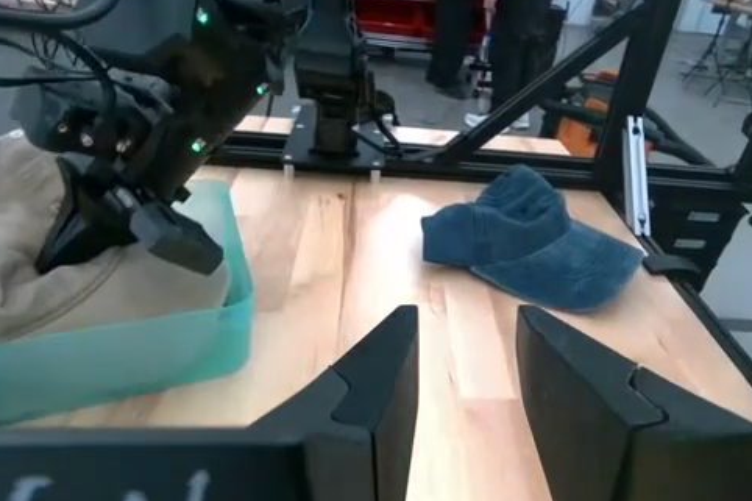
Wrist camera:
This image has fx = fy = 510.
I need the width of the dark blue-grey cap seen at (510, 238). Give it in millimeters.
About 183 mm
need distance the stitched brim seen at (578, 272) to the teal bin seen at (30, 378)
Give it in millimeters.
About 417 mm
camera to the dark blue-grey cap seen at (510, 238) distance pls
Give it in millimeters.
About 483 mm
